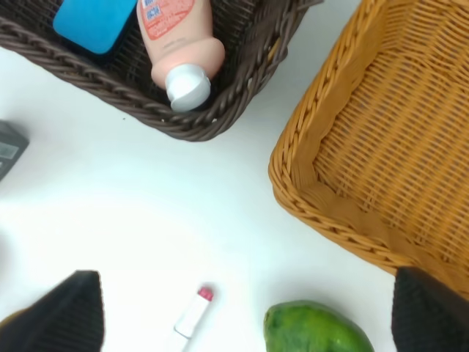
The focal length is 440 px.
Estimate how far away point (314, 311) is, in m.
0.310
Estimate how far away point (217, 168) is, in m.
0.363
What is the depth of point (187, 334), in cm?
34.6
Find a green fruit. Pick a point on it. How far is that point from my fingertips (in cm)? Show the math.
Where the fingertips would meet: pixel (251, 292), depth ≈ 12.0 cm
Green fruit: pixel (316, 331), depth ≈ 29.8 cm
Ahead = object depth − fingertip depth = 29.8 − 12.0 = 17.8 cm
Right of the fingertips ≈ 5.1 cm
Down from the fingertips ≈ 7.1 cm
Distance = √(ahead² + right² + down²) = √(17.8² + 5.1² + 7.1²) = 19.8 cm
